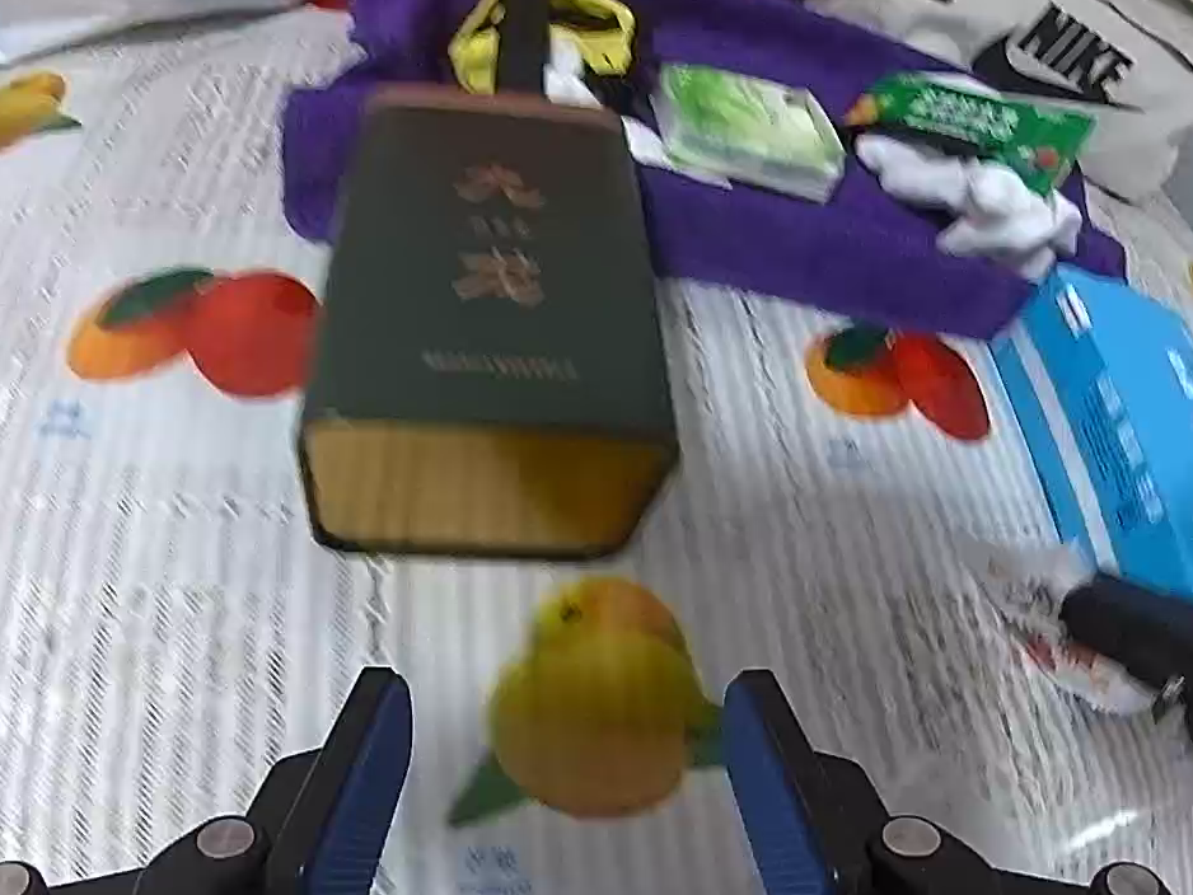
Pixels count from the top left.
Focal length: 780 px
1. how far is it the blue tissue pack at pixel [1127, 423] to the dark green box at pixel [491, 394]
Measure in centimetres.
21.3 centimetres.
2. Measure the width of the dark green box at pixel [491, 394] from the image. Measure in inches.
2.9 inches.
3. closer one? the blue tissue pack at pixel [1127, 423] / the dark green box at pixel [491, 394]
The dark green box.
